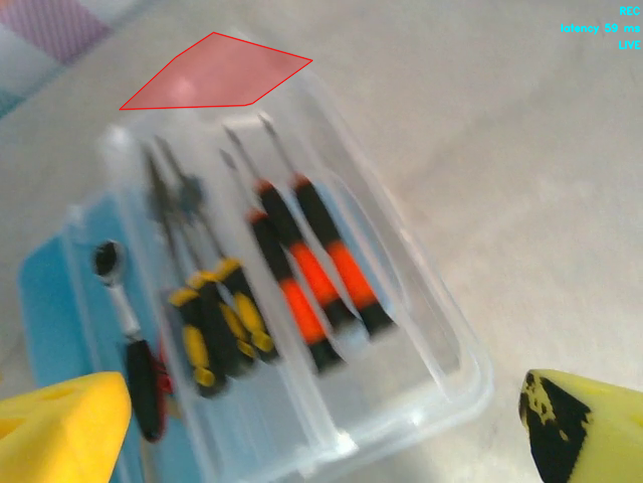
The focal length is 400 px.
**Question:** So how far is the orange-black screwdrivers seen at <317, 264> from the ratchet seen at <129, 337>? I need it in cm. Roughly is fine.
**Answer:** Somewhere around 17 centimeters.

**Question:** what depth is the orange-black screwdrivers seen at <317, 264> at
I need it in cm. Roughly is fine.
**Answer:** 20 centimeters, roughly.

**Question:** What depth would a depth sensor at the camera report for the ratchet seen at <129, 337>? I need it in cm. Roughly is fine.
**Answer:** Depth: 28 centimeters.

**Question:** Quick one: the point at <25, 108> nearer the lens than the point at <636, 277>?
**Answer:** Nope.

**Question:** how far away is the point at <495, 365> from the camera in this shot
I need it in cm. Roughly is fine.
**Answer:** It's roughly 27 centimeters from the lens.

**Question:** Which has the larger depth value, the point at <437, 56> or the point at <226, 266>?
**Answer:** It would be the point at <437, 56>.

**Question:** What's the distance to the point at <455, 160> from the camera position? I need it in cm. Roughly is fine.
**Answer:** The camera is 30 centimeters from the point at <455, 160>.

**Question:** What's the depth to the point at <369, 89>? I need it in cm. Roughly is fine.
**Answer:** Maybe 34 centimeters.

